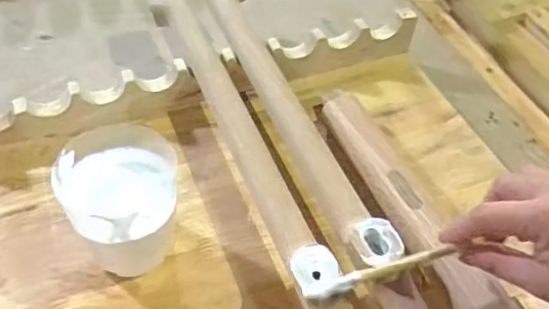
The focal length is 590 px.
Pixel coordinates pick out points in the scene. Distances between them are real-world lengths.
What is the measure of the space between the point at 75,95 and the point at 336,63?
0.267 m

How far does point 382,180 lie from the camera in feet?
1.600

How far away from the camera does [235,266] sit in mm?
482

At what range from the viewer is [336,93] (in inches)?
23.28

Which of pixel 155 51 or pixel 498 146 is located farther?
pixel 155 51

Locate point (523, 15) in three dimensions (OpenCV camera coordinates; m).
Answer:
(0.418, -0.233, 0.983)

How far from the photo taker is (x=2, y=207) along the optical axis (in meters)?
0.513

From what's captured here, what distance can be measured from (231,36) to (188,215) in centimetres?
19.1

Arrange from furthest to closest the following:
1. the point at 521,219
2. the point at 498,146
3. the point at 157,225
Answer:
the point at 498,146
the point at 157,225
the point at 521,219

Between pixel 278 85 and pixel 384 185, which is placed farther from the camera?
pixel 278 85

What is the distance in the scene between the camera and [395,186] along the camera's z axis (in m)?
0.482

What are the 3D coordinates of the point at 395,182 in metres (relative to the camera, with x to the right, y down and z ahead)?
(0.101, 0.023, 0.486)

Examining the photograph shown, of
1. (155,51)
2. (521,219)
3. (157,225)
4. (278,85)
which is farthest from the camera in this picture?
(155,51)

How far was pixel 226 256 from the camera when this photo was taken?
48.8 centimetres

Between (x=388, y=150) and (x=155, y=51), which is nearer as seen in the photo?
(x=388, y=150)

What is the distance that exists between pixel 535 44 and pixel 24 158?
2.538ft

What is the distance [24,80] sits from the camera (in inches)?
25.75

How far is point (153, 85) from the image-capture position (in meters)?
0.563

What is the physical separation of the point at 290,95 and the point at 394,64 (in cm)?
17.1

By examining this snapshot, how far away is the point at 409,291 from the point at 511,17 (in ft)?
2.332

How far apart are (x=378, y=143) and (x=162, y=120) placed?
8.12 inches

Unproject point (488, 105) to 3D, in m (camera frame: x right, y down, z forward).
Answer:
(0.236, -0.054, 0.646)

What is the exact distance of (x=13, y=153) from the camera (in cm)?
55.2
